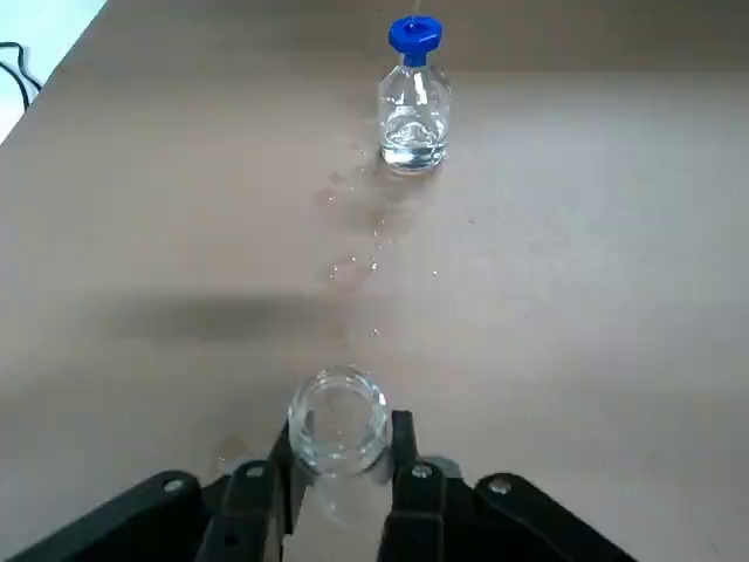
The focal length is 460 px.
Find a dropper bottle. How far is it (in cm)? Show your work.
Location: (413, 122)
Edge pixels: (378, 94), (449, 94)
Apparent size = 449 - 378 = 71 px
Actual size ≈ 5.5 cm
Distance from the camera = focal length · actual size / apparent size = 460 · 5.5 / 71 = 35.6 cm
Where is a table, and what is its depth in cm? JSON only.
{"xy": [609, 258], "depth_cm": 32.6}
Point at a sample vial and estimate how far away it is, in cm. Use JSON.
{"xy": [337, 404], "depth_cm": 14.2}
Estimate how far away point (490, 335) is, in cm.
29.7
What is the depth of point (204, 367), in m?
0.296
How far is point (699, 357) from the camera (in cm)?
28.1
